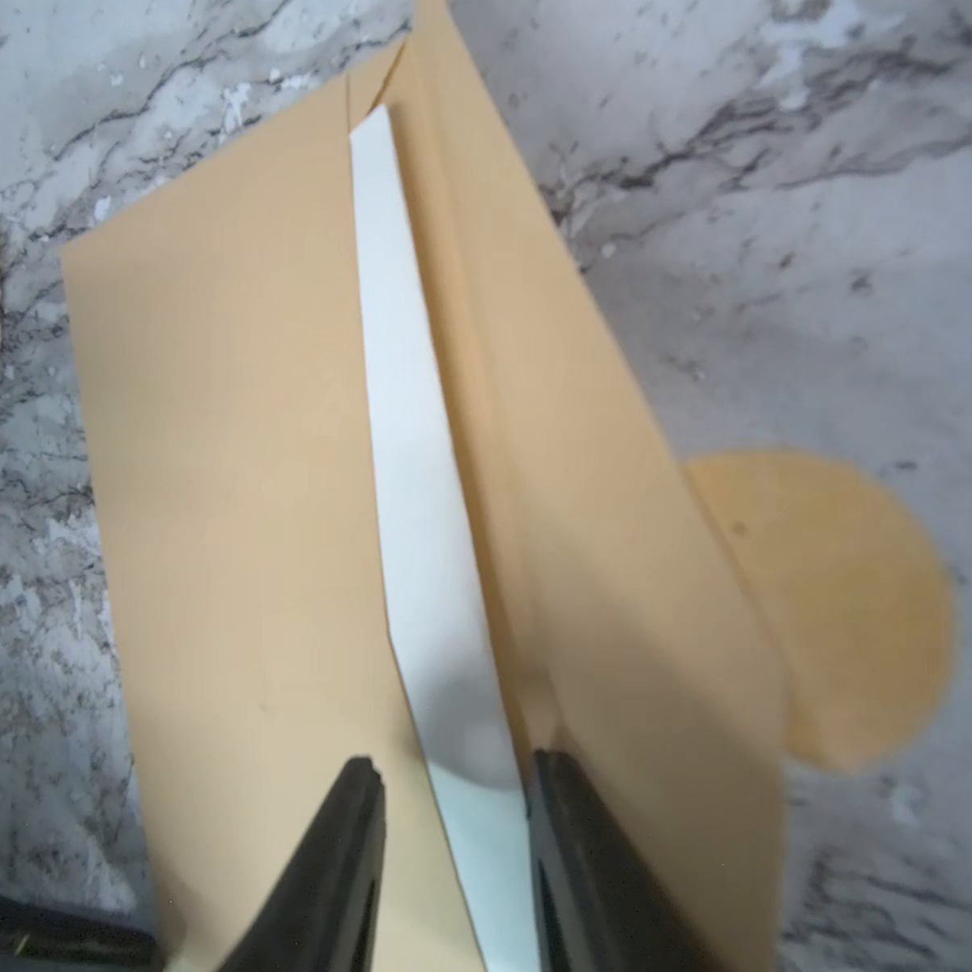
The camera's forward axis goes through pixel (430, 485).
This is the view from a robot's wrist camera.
Operator: What is the camera-relative position of the brown envelope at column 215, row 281, in mm, with the axes x right, y down, z forward?
Robot: (-54, -44, 129)
